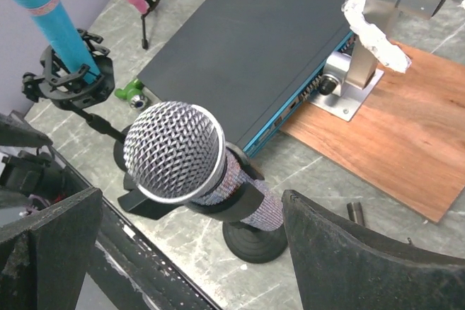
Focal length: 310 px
Input: Which way should a virtual pan shift the view, right or left, so that the blue microphone drifts toward the edge?
Output: Right
Input: If someone wants the gripper to back off from the blue microphone, which way, left or right, should they move it in the camera's view?
Output: Right
